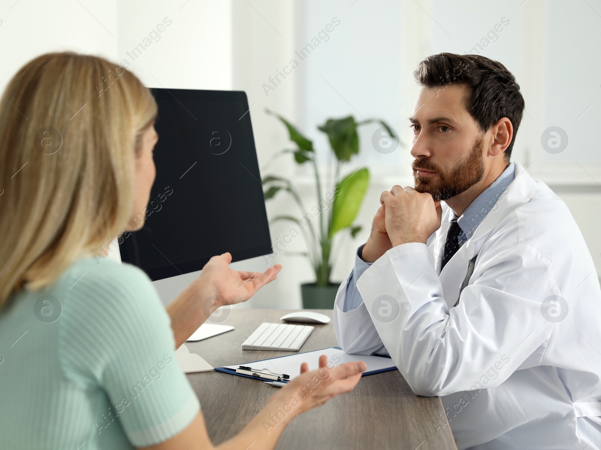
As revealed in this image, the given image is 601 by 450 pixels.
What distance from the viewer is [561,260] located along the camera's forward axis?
1114mm

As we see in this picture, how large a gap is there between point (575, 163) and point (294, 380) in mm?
3618

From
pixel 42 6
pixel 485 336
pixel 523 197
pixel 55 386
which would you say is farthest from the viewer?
pixel 42 6

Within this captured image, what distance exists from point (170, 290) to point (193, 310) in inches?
49.6

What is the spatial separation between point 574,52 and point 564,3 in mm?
328

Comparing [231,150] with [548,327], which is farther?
[231,150]

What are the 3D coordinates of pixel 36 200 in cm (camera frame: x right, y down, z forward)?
(-29, -3, 61)

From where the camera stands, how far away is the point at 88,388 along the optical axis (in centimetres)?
60

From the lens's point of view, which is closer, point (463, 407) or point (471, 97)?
point (463, 407)

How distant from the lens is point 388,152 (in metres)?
3.93

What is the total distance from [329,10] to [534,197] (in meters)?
2.94

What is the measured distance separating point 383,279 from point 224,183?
0.46 m

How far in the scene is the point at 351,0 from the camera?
377 centimetres

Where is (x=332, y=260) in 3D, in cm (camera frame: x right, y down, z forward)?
(22, 25, 380)

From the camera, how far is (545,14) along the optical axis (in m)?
3.64

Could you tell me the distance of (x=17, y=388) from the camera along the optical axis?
0.60 m

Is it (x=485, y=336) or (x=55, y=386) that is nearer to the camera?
(x=55, y=386)

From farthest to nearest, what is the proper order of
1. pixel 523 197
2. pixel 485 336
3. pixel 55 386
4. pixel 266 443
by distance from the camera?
pixel 523 197 > pixel 485 336 > pixel 266 443 > pixel 55 386

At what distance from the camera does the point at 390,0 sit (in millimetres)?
3743

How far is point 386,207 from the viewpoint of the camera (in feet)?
4.28

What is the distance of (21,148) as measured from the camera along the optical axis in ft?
2.05

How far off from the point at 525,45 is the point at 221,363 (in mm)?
3358

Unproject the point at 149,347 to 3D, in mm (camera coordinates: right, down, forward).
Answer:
(-163, 133, 597)
